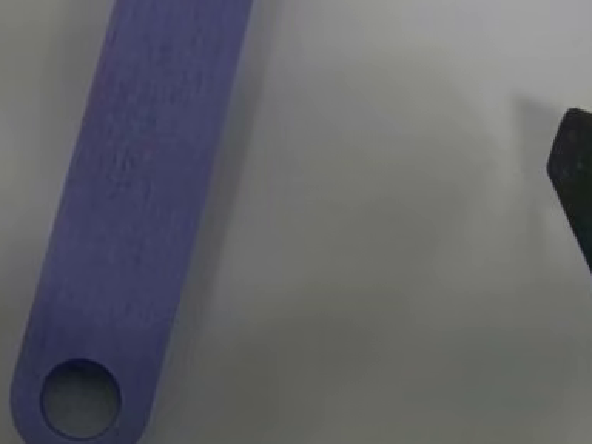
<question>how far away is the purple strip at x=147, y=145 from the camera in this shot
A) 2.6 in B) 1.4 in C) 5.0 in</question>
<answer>C</answer>
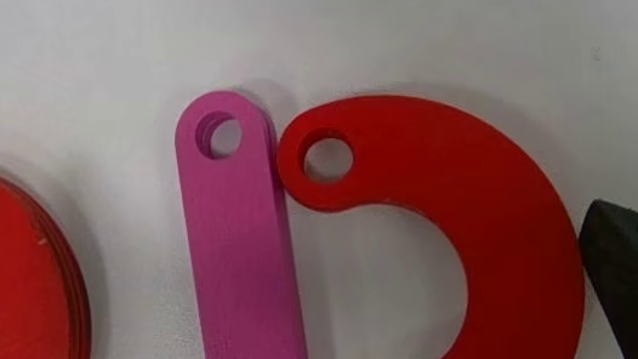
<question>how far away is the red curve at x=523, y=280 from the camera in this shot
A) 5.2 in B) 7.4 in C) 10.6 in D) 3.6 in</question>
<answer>A</answer>
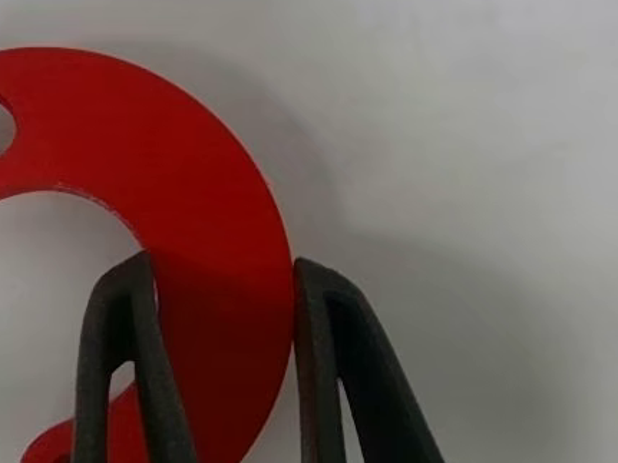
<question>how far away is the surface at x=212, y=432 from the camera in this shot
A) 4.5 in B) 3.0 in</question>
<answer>A</answer>
